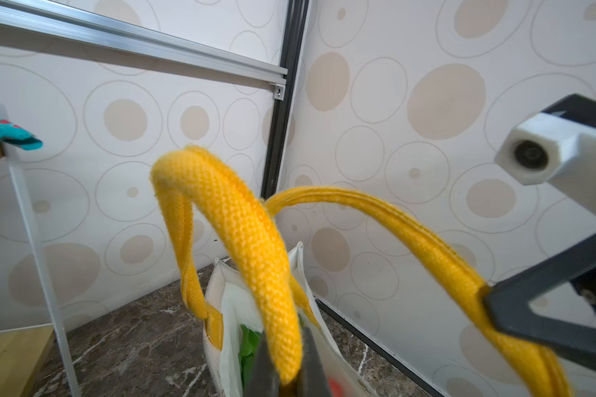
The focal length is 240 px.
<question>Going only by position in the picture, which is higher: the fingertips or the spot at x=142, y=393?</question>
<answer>The fingertips.</answer>
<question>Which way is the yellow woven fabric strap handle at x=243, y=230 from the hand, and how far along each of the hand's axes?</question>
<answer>1.1 centimeters left; 5.2 centimeters up; 0.4 centimeters back.</answer>
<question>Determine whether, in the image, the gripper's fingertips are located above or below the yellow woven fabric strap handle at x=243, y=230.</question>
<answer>Below.</answer>
